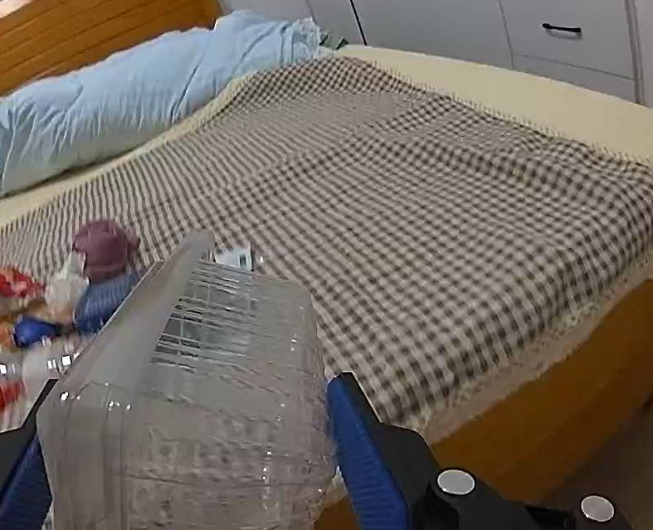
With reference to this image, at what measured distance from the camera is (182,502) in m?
0.095

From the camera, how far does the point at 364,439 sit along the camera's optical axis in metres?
0.104

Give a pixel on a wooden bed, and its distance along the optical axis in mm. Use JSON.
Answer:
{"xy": [579, 367], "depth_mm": 428}

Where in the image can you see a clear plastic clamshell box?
(198, 450)

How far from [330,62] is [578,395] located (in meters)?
0.720

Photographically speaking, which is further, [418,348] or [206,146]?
[206,146]

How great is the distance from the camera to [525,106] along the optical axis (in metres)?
0.649

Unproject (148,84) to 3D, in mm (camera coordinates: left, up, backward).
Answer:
(373, 396, -1011)

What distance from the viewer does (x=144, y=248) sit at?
0.619m

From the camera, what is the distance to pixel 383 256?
0.472 metres

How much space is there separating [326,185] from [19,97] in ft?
2.692

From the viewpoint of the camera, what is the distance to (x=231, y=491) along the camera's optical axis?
0.100 metres

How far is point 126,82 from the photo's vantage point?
1.011 metres

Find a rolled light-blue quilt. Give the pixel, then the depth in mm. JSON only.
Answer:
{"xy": [82, 118], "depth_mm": 978}

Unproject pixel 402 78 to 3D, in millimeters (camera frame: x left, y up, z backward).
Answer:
(-141, 312, -830)

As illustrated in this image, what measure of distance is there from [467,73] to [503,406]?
613 millimetres

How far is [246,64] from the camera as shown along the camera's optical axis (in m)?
1.024

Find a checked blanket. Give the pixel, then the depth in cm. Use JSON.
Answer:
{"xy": [411, 218], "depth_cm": 51.2}

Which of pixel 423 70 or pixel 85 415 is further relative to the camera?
pixel 423 70

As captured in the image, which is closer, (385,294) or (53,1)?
(385,294)

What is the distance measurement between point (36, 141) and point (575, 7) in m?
1.290
